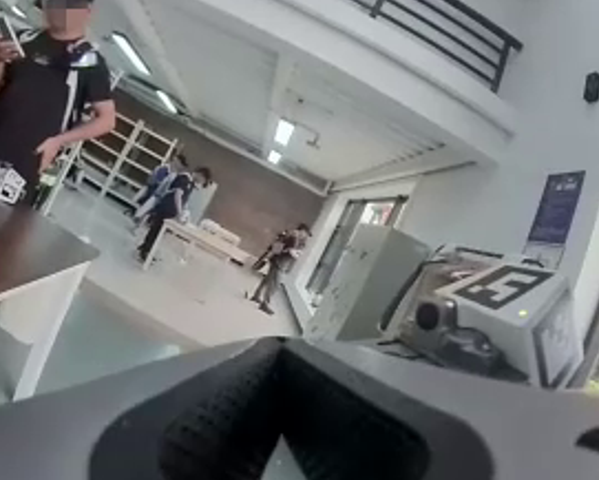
[request] Does the camera see the point at <394, 149> at a greater distance than the point at <551, 89>?
[1] Yes
[2] No
[reply] [1]
[request] What depth does the camera see the point at <423, 220> at?
[1] 3.36 meters
[2] 1.57 meters
[reply] [1]
[request] What's the camera's distance to the point at <425, 173>?
[1] 1.76 meters
[2] 3.70 meters
[reply] [2]
[request] In the actual world, the point at <551, 89> is how far from the point at <558, 228>?
[1] 1.21 meters
[2] 2.57 meters
[reply] [1]
[request] Could you estimate how far the point at <558, 228> is from the camera?
[1] 1.75 meters
[2] 1.00 meters
[reply] [1]
[request] Quick one: depth of the point at <370, 51>?
[1] 0.71 meters
[2] 4.01 meters
[3] 2.25 meters
[4] 1.27 meters
[reply] [3]
[request] From the camera, how far is the point at <47, 244>?
[1] 0.89 meters
[2] 1.91 meters
[3] 4.08 meters
[4] 8.72 meters
[reply] [1]
